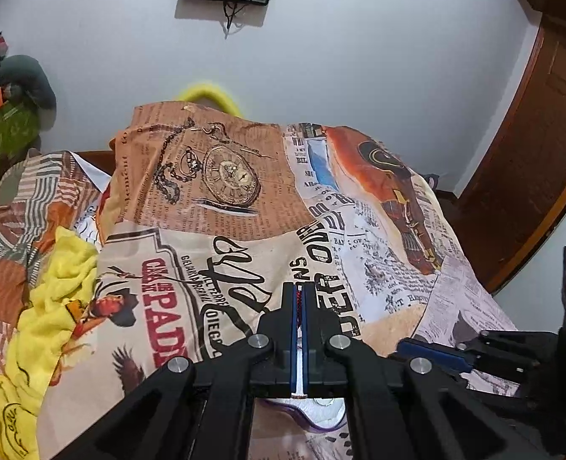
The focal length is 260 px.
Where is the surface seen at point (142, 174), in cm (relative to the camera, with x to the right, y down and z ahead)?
(-24.2, -9.3, 38.9)

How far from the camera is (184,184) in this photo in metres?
0.414

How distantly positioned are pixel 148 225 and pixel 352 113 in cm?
130.2

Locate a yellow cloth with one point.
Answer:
(47, 291)

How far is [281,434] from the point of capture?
0.185 metres

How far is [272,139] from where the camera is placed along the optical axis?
0.657m

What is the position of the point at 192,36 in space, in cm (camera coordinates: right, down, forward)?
(-43.1, -87.0, 88.0)

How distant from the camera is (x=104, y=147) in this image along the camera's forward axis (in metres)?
1.135

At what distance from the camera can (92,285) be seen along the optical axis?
1.002ft

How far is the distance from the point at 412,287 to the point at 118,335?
1.186 feet

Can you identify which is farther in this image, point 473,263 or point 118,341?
point 473,263

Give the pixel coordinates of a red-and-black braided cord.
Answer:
[298, 296]

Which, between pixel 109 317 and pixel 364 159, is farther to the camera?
pixel 364 159

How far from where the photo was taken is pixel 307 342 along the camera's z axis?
3.22 inches

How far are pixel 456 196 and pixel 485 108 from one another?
0.860m

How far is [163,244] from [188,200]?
84 millimetres

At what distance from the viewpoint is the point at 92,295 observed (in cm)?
29.5

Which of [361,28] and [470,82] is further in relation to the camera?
[470,82]

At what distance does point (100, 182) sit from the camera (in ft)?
2.072
